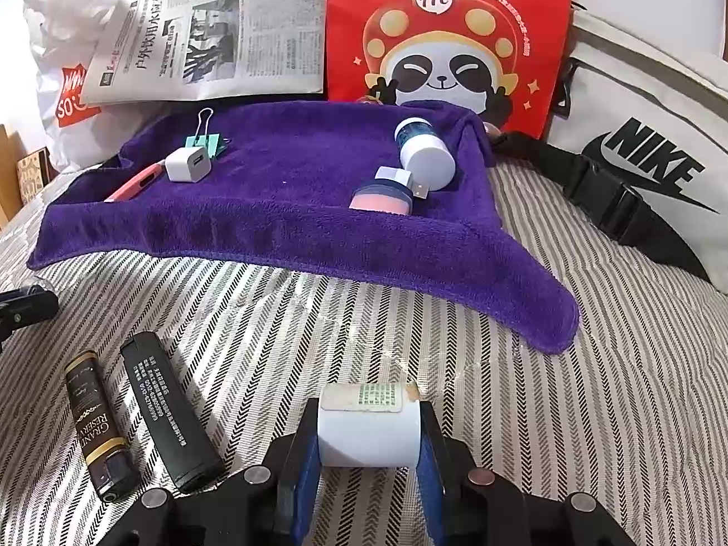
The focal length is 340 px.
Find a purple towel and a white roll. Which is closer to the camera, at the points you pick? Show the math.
Purple towel: pixel (272, 202), depth ~ 15.3 cm
White roll: pixel (368, 426), depth ~ 9.4 cm
Compare the depths: 9.4 < 15.3
Closer to the camera: white roll
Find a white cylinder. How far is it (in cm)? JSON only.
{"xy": [424, 152], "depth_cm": 20.8}
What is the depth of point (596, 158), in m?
0.24
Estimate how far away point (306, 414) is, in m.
0.10
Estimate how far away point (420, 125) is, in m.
0.24
